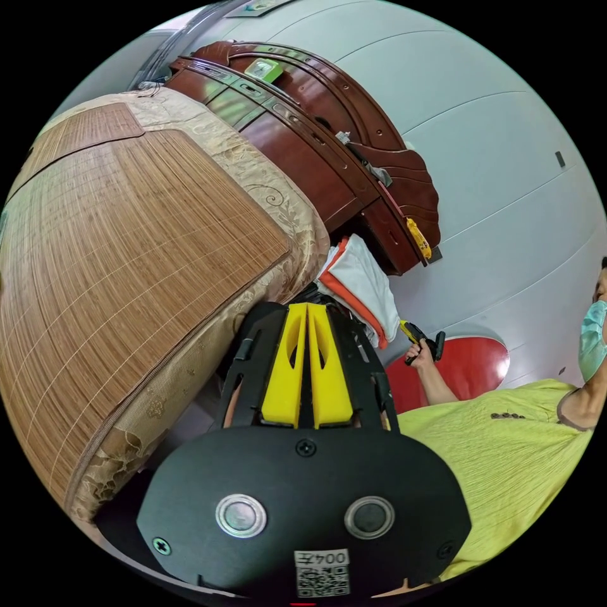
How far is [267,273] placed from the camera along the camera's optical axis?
1.950 feet

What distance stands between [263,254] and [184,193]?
0.387 meters

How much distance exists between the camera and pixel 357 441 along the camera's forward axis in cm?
4.8

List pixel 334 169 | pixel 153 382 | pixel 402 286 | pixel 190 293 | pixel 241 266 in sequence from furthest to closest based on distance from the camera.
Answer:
pixel 402 286
pixel 334 169
pixel 241 266
pixel 190 293
pixel 153 382

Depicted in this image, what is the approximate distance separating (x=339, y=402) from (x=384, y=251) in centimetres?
105.7

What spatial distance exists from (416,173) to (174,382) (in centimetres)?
149.8

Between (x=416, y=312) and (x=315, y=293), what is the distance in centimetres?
111.7

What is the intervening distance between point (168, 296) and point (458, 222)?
1.583 metres

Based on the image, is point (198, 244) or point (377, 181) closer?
point (198, 244)

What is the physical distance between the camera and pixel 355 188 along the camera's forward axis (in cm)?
82.1

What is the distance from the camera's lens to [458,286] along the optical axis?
114.5 centimetres

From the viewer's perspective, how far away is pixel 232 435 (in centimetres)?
4.8

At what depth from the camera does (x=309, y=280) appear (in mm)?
856

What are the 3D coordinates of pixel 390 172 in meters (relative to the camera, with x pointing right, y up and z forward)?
(0.526, 0.879, 0.861)

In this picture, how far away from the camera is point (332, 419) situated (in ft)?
0.203

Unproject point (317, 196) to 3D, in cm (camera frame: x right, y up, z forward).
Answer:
(5.2, 62.3, 85.8)

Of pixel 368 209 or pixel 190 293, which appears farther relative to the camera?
pixel 368 209

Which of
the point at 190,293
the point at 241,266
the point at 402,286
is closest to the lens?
the point at 190,293

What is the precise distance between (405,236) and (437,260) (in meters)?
0.475

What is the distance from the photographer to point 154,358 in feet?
0.891

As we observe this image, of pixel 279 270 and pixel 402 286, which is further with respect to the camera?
pixel 402 286

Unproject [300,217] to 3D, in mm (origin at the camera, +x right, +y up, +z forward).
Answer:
(-34, 458, 805)

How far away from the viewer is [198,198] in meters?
0.504
